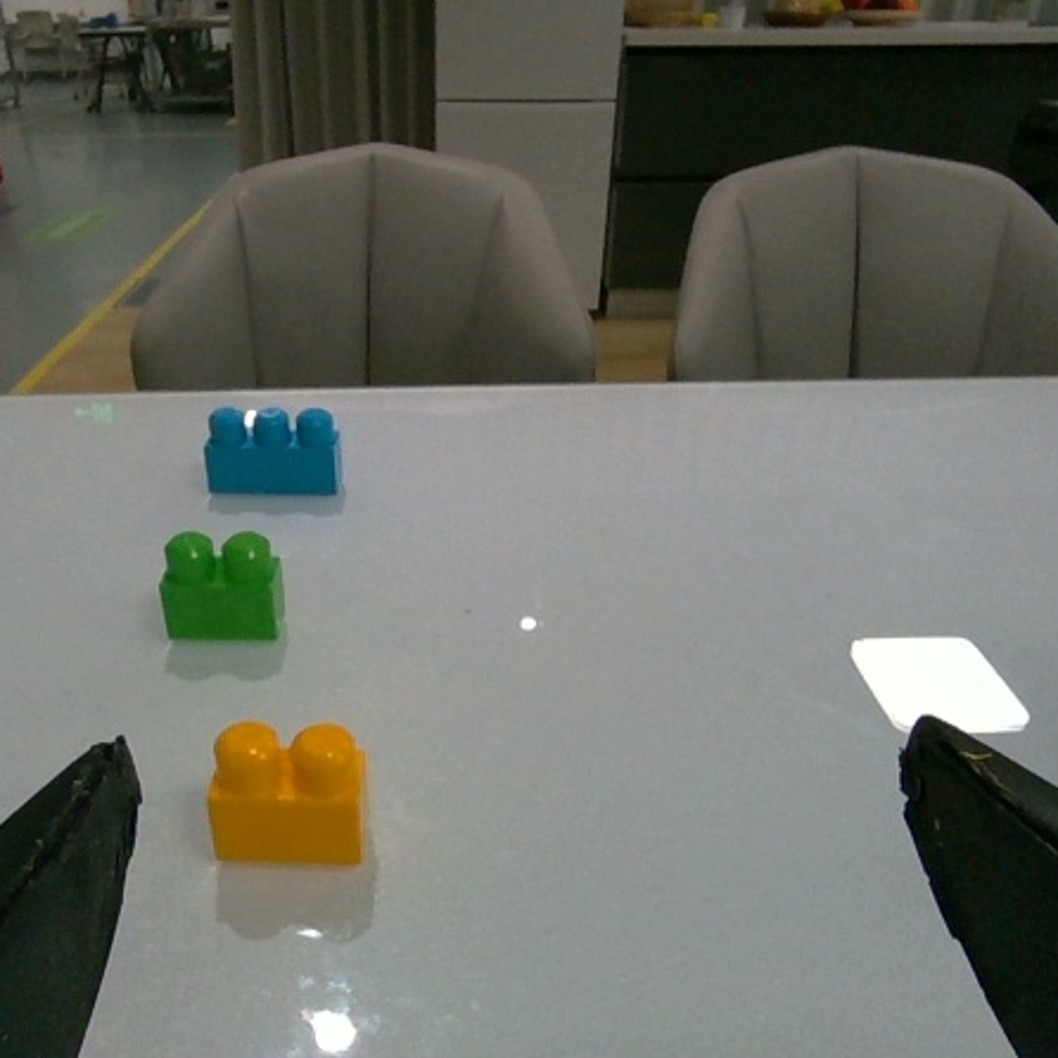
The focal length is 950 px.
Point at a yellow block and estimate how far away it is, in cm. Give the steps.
Location: (285, 793)
Edges: (209, 793), (366, 793)
Size in pixels = 366 - 209 = 157 px
True size ~ 6.4 cm
Depth = focal length * true size / size in pixels = 950 * 6.4 / 157 = 38.7 cm
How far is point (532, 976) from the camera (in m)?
0.361
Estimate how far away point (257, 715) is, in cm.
48.9
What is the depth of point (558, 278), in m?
0.992
